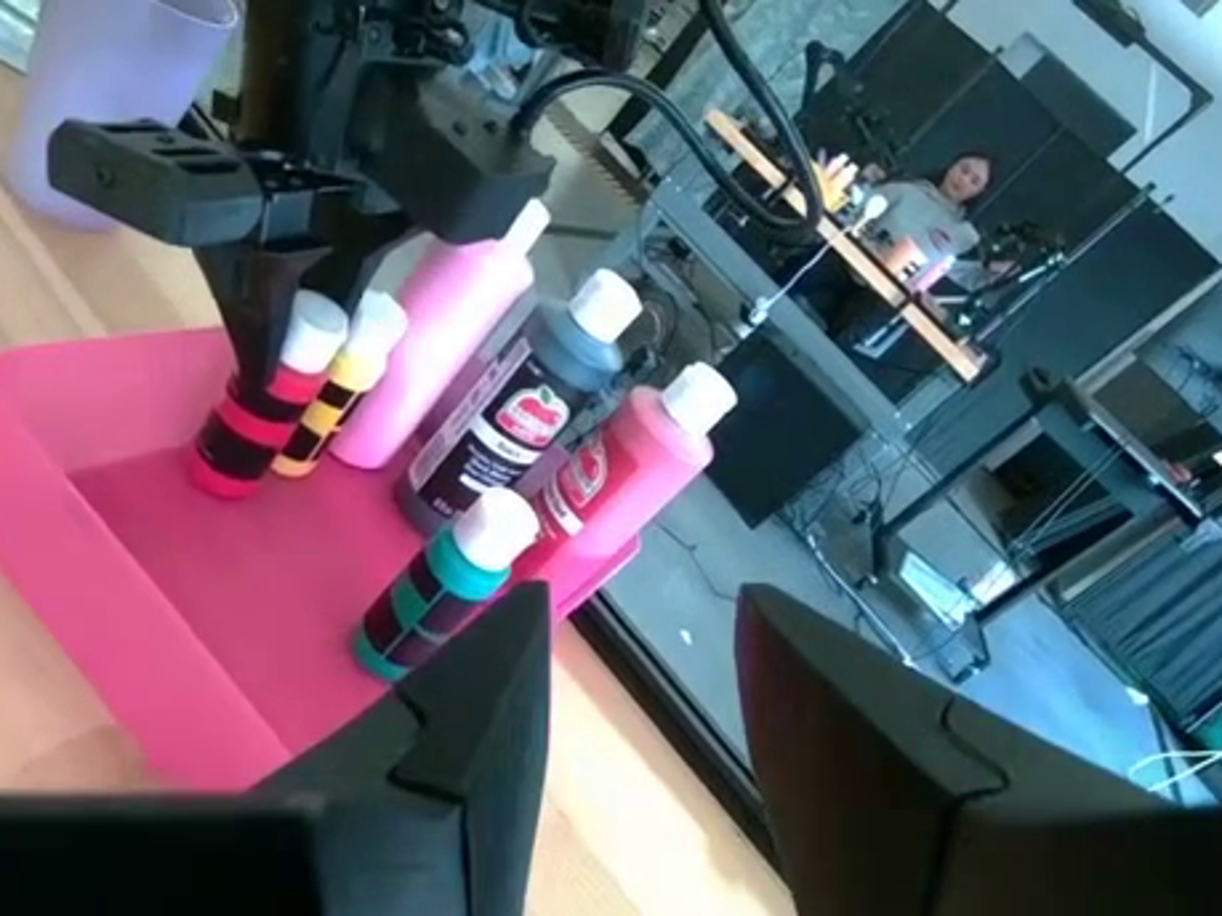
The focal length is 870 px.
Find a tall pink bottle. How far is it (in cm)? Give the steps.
Pixel: (464, 283)
Endpoints: (396, 296), (469, 355)
Size in the image = √((469 − 396)² + (355 − 296)²) = 94 px
Physical size ≈ 4.4 cm
Depth = focal length × physical size / size in the image = 870 × 4.4 / 94 = 40.7 cm
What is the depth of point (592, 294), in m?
0.395
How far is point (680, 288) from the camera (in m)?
3.342
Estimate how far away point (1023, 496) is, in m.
3.445
